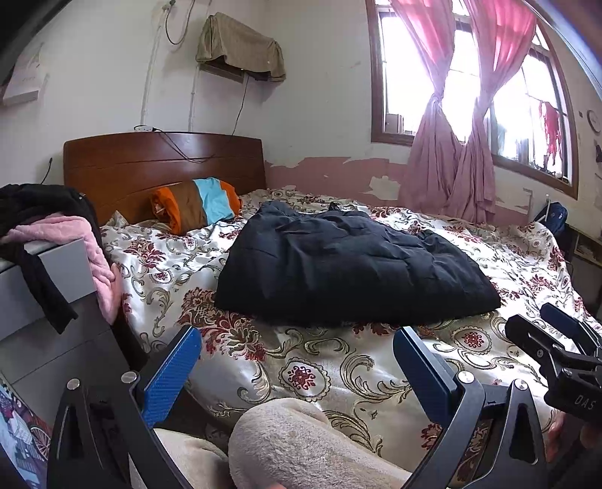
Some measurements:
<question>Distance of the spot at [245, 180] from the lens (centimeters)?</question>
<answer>Roughly 158.7 centimeters.</answer>
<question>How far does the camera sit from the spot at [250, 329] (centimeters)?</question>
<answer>Close to 35.5 centimeters.</answer>
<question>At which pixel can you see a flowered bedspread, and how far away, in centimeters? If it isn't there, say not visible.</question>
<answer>[320, 372], 29.0 centimeters</answer>
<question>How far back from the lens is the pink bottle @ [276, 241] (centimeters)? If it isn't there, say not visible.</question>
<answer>not visible</answer>
